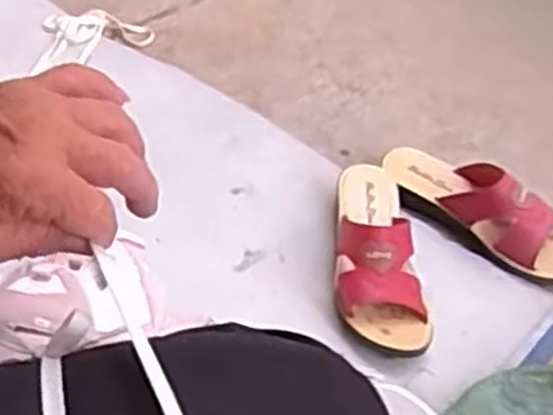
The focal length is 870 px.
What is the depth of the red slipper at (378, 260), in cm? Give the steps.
Edges: (354, 164), (396, 354)
Real size across the line of sight ≈ 19.7 cm
Apparent size = √((396 − 354)² + (354 − 164)²) = 195 px
Distance from the camera = focal length × real size / apparent size = 870 × 19.7 / 195 = 87.9 cm
